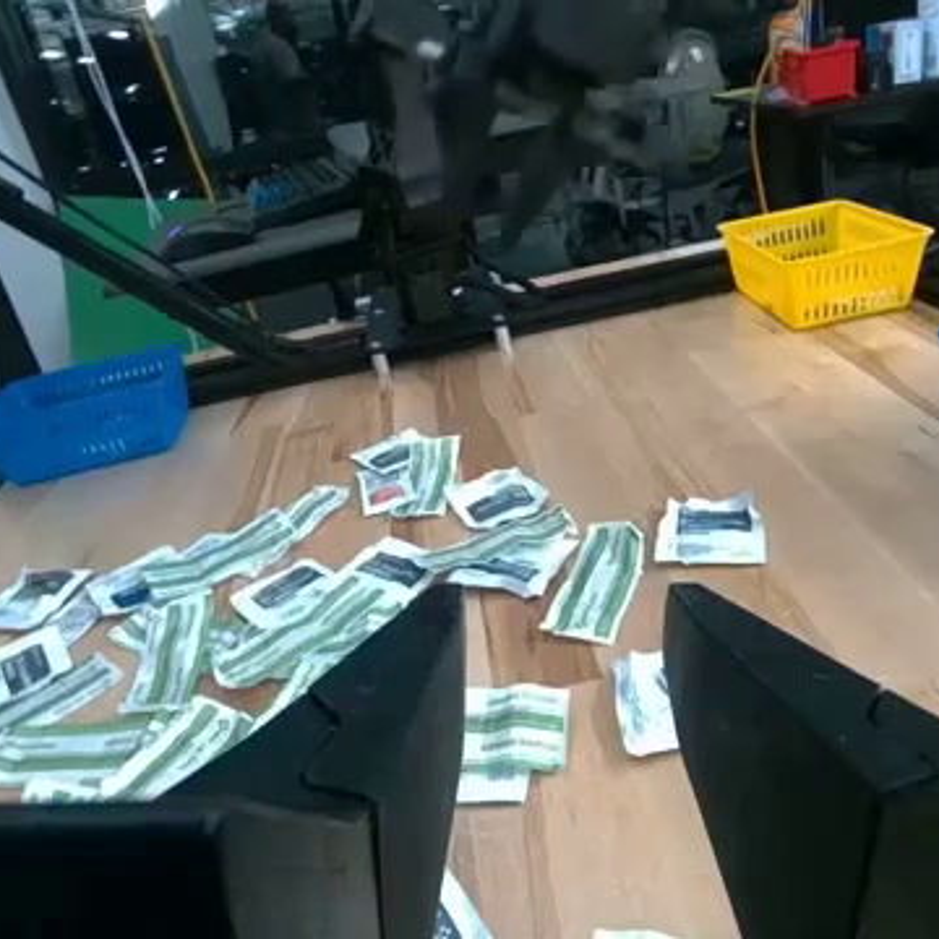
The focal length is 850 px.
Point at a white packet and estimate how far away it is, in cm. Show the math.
Pixel: (708, 525)
Edges: (658, 528), (762, 528)
Span in pixels = 762 - 658 = 104 px
True span ≈ 4.9 cm
Depth = focal length × true span / span in pixels = 850 × 4.9 / 104 = 40.0 cm
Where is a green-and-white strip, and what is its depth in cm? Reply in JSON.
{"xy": [593, 601], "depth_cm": 37.7}
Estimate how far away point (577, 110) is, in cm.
43.0
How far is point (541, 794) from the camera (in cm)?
28.5
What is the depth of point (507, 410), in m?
0.591
